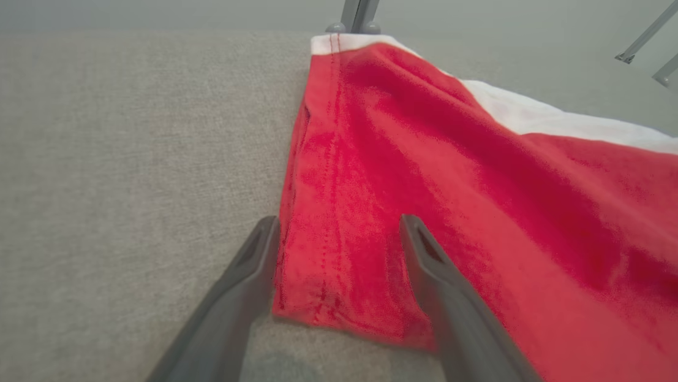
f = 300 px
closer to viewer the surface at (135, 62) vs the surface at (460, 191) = surface at (460, 191)
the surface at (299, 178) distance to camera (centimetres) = 12.6
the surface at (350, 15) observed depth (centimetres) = 53.8
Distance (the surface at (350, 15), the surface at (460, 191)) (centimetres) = 51.5
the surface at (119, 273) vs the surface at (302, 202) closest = surface at (119, 273)
